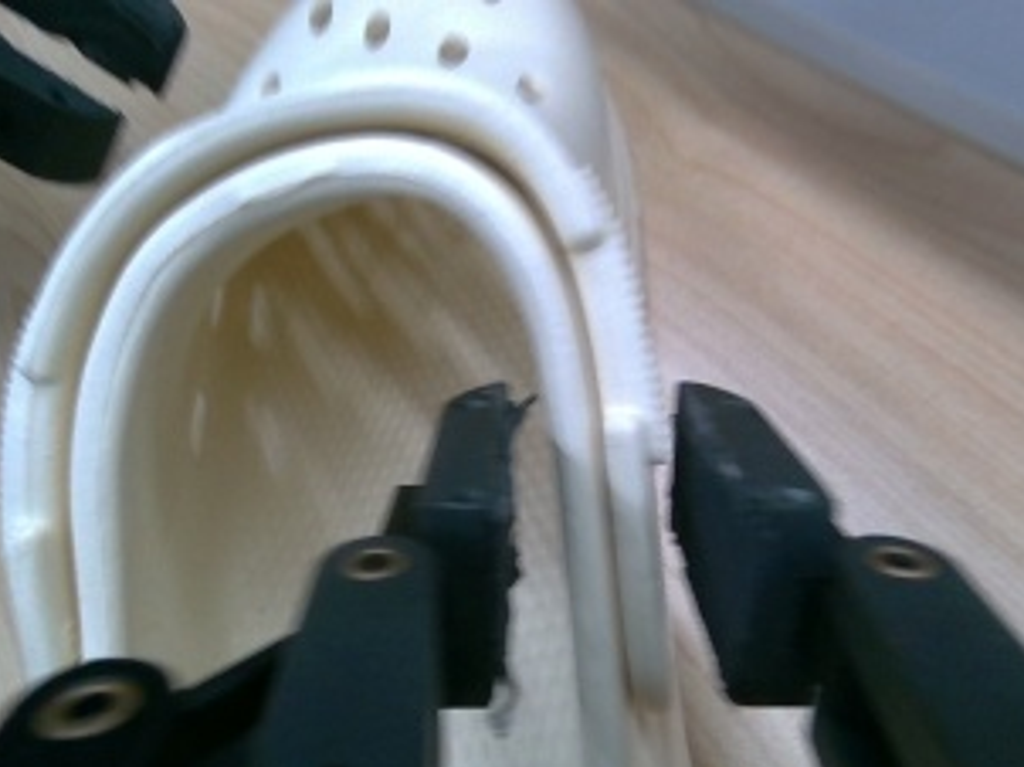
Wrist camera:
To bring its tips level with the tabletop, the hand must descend 0.054 meters.
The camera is 0.157 meters above the tabletop.
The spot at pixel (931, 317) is 0.000 meters above the tabletop.
